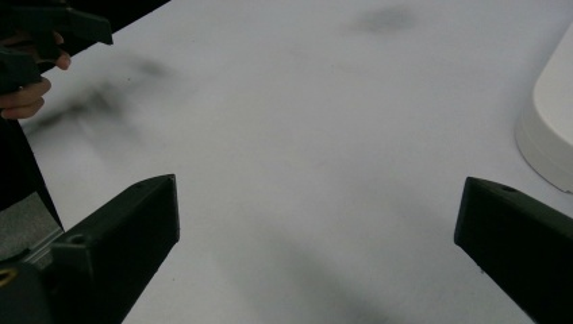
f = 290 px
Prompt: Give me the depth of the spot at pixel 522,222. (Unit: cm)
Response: 6.9 centimeters

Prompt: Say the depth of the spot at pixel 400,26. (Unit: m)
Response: 0.282 meters

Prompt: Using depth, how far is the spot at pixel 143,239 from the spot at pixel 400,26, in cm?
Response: 29.9 centimeters

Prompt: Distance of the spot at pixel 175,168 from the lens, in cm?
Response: 24.7 centimeters

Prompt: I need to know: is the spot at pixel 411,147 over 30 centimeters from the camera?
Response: no

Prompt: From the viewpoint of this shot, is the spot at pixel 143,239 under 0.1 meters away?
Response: yes

